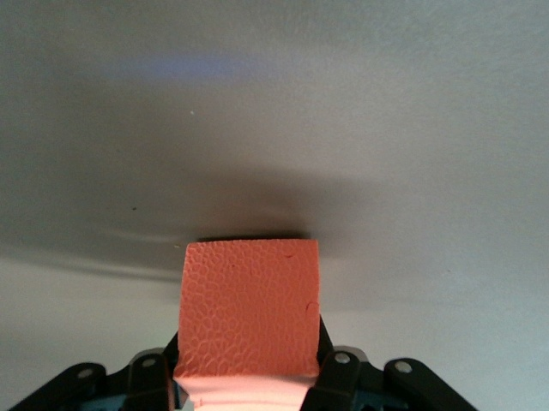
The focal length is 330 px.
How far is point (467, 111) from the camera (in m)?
0.11
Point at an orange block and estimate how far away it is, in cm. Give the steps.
Position in the image: (250, 316)
Opposite edges: (180, 310), (318, 308)
Span in the image = sqrt((318 - 180)^2 + (310 - 308)^2) = 138 px
Real span: about 5.3 cm
Distance from the camera = focal length * real span / span in the image = 330 * 5.3 / 138 = 12.7 cm
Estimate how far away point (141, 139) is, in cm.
11.5
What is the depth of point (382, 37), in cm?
9.2
